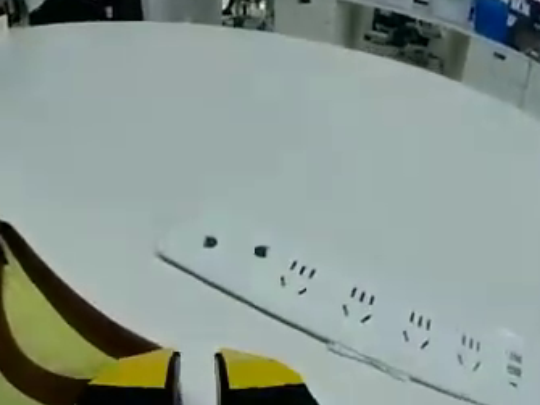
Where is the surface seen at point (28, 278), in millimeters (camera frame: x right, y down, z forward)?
(-149, 49, 171)

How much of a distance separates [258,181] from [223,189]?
0.031m

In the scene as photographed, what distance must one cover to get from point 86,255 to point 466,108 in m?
0.556

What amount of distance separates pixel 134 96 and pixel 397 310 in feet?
1.281

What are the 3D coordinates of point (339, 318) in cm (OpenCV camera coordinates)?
(4.3, 6.7, 19.1)

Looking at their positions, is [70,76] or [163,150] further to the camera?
[70,76]

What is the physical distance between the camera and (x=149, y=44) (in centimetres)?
61.6

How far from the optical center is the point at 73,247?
0.210 metres

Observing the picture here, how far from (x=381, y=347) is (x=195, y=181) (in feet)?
0.626

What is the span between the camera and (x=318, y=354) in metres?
0.173

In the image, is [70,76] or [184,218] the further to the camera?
[70,76]

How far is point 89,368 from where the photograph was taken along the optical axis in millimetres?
141

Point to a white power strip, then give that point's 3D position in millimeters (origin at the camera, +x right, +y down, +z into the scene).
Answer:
[357,323], at (54, 70, 190)

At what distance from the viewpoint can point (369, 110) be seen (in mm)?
415

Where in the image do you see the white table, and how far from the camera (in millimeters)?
(365, 154), 332 millimeters

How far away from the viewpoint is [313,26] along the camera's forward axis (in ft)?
5.981

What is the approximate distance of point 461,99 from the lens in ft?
1.666

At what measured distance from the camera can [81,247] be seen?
0.211 meters

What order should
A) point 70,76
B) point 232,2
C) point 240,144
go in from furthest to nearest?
point 232,2 → point 70,76 → point 240,144
